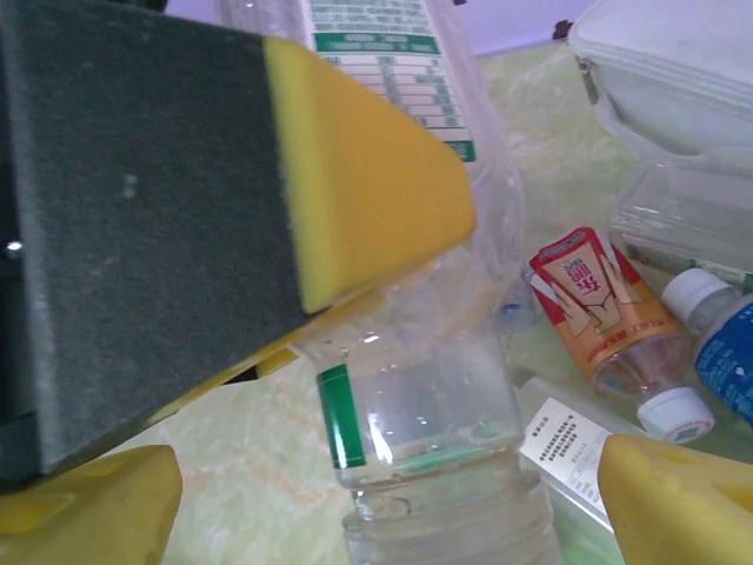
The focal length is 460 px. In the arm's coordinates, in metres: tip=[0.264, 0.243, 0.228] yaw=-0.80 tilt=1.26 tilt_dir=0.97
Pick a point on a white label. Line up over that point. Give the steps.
White label: pixel (562, 444)
Going straight down, the gripper lands at: (388, 462)
Gap right in the picture ≈ 0.007 m
Gap up in the picture ≈ 0.060 m
Picture right, in the arm's axes = (cos(yaw), sin(yaw)) = (cos(-0.80), sin(-0.80)) = (0.697, -0.717)
Picture up, in the arm's axes = (-sin(yaw), cos(yaw)) = (0.717, 0.697)
Move = gap right · picture right + gap up · picture up = 0.007 · (0.697, -0.717) + 0.060 · (0.717, 0.697) = (0.048, 0.037) m
Target = tip + move = (0.264, 0.243) + (0.048, 0.037) = (0.312, 0.280) m
Distance to move = √(0.048² + 0.037²) = 0.061 m
Lined up before moving (within 0.02 m)? 0.061 ≥ 0.02, so no
